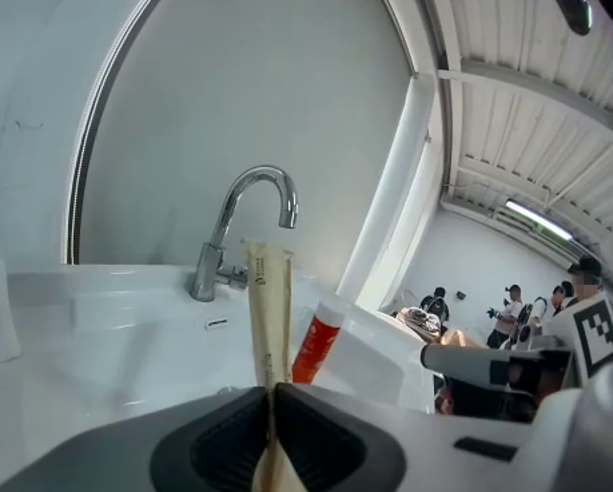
- Checking: how far is the tube near (315,348) from the spot at (196,170)? Reply in plain English.
- 0.483 m or so.
- What is the distance between the spot at (391,349) and the spot at (194,300), measured point to point? Reply in plain English.
- Straight line: 0.495 m.
- At what distance from the camera does the tube near (315,348) appear? Reply in plain English.
- It's 0.360 m away.
- please estimate depth for the spot at (329,344)
Reply in plain English.
- The depth is 0.361 m.
- How far back from the lens is the spot at (391,349)? Reply in plain English.
- Approximately 0.480 m.
- The spot at (135,286) is it farther from camera than the spot at (369,153)?
- Nope
